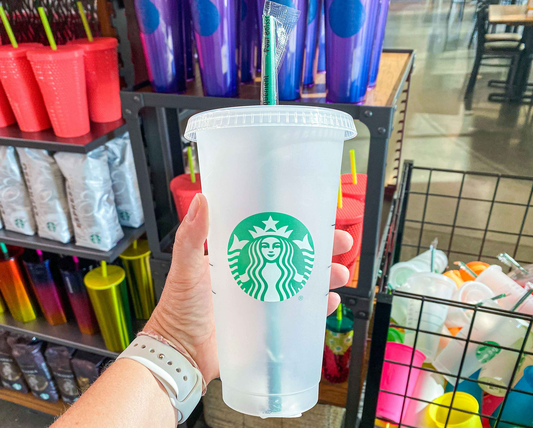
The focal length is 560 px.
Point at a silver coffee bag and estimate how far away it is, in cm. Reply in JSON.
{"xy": [91, 198], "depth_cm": 113.3}
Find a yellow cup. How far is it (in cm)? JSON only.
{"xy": [111, 305], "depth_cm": 126.7}
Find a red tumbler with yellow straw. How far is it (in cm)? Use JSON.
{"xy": [62, 84], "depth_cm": 104.5}
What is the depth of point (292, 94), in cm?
84.6
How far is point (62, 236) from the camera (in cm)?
121.0
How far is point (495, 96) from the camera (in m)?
1.39
